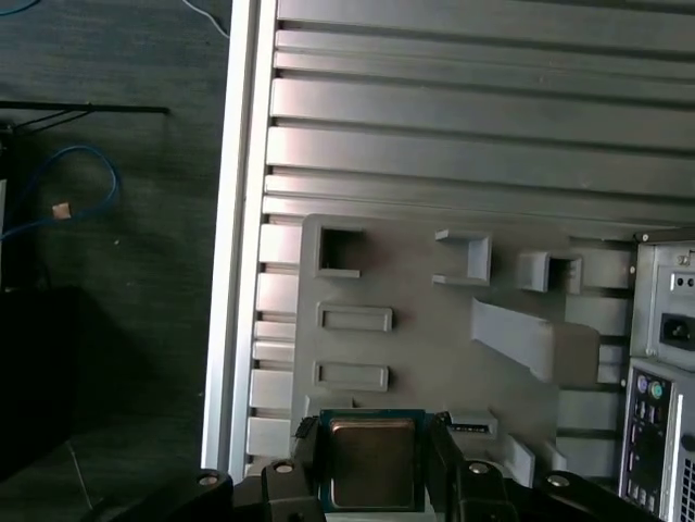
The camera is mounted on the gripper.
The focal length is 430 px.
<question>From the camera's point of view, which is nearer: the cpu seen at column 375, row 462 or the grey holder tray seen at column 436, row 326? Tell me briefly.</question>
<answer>The cpu, I think.</answer>
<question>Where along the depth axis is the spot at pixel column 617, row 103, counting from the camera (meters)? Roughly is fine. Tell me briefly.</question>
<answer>Estimated at 0.35m.</answer>
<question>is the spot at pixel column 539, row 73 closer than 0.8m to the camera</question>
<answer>Yes.</answer>
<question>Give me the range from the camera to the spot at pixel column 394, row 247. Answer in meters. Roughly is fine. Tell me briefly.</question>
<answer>I'd estimate 0.35m.</answer>
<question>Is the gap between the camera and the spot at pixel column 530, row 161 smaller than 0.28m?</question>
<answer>No.</answer>
